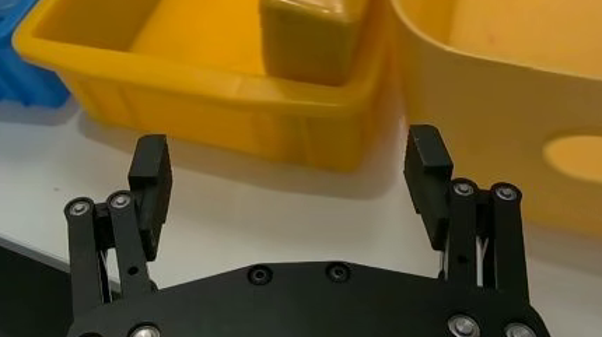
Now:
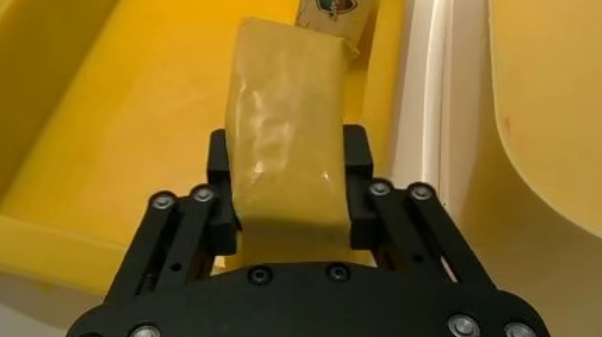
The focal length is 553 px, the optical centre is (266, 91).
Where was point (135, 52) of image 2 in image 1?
out of view
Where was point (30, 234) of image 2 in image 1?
[134, 61]
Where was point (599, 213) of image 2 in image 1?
out of view
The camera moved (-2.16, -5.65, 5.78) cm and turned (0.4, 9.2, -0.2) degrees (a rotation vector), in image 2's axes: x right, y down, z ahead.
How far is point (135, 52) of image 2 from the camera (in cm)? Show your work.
Same point in image 1: out of view, so can't triangulate
Depth by eye ~ 30.5 cm
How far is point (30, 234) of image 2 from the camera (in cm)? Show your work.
Same point in image 1: (134, 61)
Lens distortion: small
With the camera's turn undone = (134, 61) rotated by (-0.4, -9.2, 0.2) degrees = (36, 63)
Disparity in y = 63 - 234 = -171 px
Pixels from centre = 63 - 91 = -28 px
Depth = (focal length * move down - pixels from centre * move ahead) / disparity = (553 * (-5.65) - (-28) * 5.78) / (-171) = (-3124.45 - (-161.84)) / (-171) = -2962.61 / (-171) = 17.3 cm
